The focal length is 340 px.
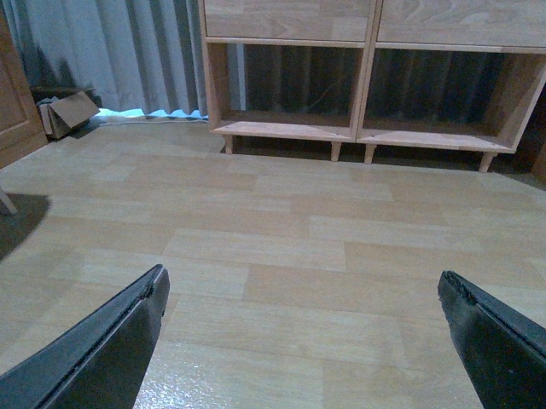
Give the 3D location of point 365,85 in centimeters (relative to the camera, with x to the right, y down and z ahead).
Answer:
(34.3, -45.7, 125.4)

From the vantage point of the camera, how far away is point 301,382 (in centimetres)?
61.6

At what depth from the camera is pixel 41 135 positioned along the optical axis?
155.2 centimetres

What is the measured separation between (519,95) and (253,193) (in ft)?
3.653

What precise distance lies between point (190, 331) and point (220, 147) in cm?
96.8

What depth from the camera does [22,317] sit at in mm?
721

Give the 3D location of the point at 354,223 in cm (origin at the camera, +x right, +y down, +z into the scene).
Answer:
(24.9, 4.4, 103.9)

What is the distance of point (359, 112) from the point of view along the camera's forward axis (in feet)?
4.327

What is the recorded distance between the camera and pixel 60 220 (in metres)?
1.019

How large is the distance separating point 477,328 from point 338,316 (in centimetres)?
69.5

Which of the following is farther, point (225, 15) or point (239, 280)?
point (225, 15)

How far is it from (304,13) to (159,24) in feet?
2.793

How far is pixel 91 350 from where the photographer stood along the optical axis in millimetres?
67

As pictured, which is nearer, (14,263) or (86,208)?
(14,263)

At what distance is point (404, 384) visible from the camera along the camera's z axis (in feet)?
2.009

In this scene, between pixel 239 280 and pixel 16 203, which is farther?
pixel 16 203

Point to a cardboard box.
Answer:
[69,110]

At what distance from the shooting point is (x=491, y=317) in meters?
0.080
